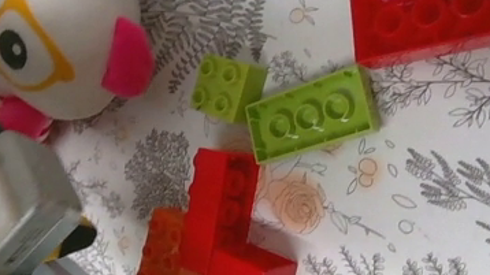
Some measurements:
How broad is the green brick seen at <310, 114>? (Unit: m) It's about 0.032m across.
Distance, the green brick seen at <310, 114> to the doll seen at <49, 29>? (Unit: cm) Best guess: 14.6cm.
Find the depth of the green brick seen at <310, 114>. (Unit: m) I'd say 0.263m.
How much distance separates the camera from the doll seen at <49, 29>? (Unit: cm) That's 28.8cm.
